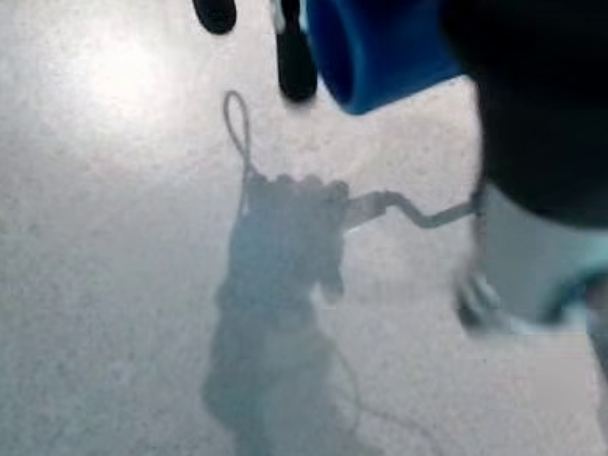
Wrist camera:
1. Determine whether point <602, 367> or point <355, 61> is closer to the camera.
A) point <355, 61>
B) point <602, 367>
A
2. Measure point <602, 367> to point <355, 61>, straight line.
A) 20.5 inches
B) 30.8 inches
A
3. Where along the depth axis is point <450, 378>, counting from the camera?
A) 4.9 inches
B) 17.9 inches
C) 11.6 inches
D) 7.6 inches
B
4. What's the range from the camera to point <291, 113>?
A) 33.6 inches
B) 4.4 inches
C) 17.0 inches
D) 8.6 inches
C
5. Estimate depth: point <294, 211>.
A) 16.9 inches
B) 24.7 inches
A
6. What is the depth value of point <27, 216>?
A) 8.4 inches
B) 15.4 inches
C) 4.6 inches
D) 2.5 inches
B
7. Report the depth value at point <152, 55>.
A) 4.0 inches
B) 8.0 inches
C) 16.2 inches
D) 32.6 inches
C
